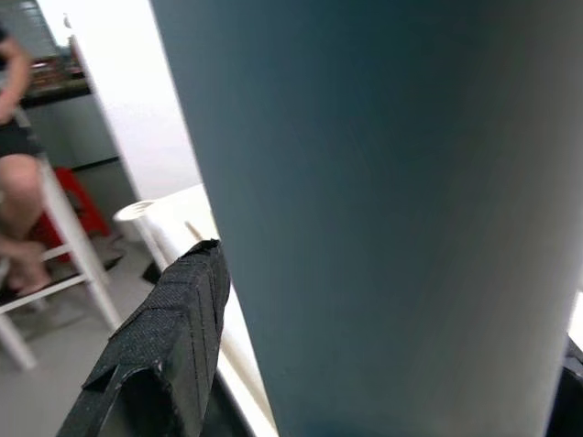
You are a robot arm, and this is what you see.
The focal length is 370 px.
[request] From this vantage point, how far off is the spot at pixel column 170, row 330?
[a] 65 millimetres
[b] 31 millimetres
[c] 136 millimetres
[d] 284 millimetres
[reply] a
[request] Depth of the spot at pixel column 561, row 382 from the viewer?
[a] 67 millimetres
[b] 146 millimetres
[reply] a
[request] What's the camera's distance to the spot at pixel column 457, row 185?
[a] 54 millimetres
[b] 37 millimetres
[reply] a
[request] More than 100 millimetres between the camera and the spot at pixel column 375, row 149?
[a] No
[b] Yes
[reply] a
